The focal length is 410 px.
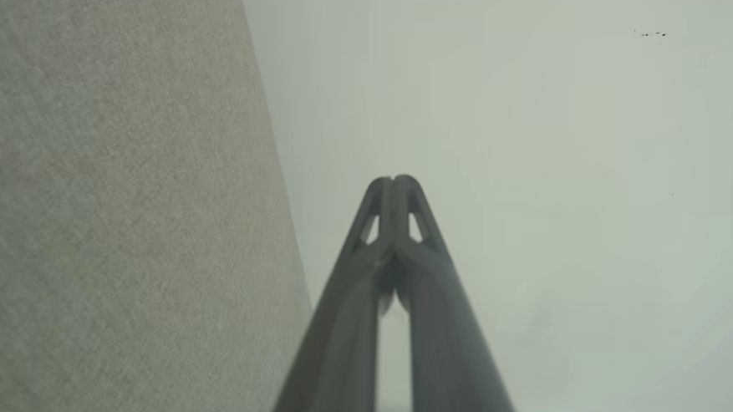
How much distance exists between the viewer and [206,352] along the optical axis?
295mm

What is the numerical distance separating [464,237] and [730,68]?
532 millimetres

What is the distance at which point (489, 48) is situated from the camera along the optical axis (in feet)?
1.850

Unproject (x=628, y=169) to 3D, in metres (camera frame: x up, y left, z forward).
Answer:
(0.063, -0.467, 0.681)

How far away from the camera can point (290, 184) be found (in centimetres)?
74.0

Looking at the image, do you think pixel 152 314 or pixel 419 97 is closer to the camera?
pixel 152 314

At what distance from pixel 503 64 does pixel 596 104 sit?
17.4 centimetres

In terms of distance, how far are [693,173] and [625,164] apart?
5.42 inches

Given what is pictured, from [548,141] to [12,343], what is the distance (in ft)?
2.227

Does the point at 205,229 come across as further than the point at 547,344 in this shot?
No

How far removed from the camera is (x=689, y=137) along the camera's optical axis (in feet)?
2.064

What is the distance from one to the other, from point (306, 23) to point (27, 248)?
479 mm

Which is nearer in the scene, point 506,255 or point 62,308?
point 62,308

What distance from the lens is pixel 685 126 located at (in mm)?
616

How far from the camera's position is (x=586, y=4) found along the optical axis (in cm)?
51.2

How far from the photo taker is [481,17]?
1.757ft

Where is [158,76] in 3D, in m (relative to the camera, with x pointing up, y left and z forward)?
(0.072, 0.115, 0.230)

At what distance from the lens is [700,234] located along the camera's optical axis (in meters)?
0.771

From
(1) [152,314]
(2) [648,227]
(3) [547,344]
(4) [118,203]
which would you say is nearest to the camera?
(4) [118,203]

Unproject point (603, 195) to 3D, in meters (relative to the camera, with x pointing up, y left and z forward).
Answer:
(0.016, -0.441, 0.724)

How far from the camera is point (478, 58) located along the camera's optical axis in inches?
22.58

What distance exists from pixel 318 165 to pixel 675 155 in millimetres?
630

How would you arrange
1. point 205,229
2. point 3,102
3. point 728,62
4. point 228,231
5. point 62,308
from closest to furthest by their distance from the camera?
1. point 3,102
2. point 62,308
3. point 205,229
4. point 228,231
5. point 728,62
